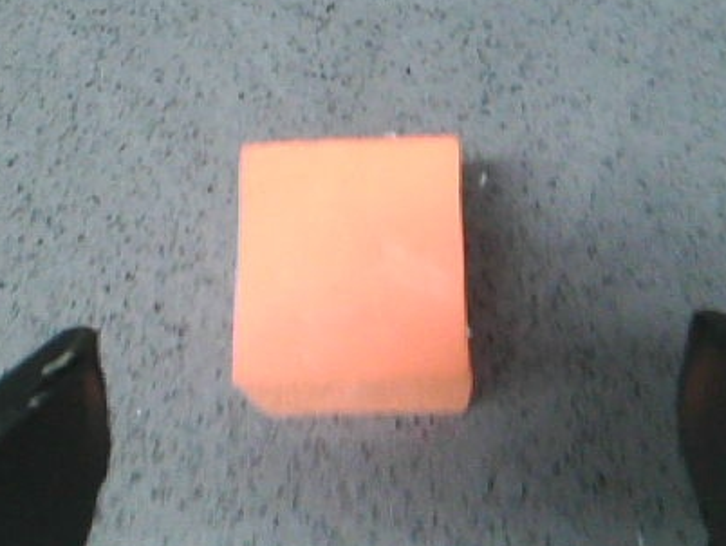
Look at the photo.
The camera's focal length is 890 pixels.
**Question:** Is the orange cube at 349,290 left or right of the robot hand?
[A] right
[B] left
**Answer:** B

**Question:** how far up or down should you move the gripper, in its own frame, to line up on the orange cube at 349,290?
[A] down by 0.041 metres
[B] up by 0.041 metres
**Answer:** A

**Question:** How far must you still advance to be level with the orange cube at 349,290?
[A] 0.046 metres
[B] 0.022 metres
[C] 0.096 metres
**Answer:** C

